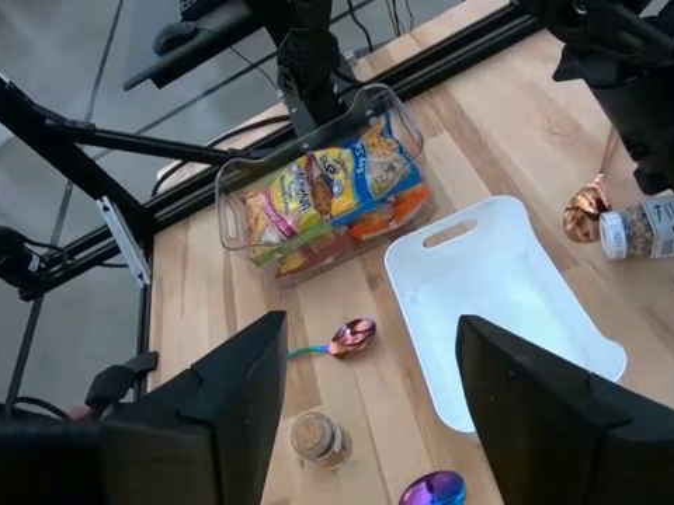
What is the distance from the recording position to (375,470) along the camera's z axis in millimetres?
417

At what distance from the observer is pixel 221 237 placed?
21.11 inches

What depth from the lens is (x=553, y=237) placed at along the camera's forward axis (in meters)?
0.479

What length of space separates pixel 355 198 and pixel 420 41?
1.299ft

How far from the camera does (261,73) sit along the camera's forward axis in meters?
2.843

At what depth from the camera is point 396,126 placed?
0.561m

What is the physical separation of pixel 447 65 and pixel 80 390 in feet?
6.191

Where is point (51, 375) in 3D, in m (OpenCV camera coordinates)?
(-1.256, 0.541, 1.976)

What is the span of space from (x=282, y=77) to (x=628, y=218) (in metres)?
0.479

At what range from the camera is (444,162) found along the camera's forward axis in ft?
1.973

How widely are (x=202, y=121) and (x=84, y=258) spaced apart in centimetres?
213.8

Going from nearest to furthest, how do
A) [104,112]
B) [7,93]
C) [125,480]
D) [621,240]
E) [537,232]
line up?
1. [125,480]
2. [621,240]
3. [537,232]
4. [7,93]
5. [104,112]

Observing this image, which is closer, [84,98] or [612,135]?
[612,135]

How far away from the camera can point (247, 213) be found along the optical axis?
572 mm

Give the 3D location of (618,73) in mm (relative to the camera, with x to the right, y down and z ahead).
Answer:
(176, -112, 285)

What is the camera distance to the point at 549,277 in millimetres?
420

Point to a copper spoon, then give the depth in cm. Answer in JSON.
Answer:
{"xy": [584, 211], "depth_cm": 47.2}

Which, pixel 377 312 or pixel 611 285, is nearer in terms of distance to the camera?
pixel 611 285
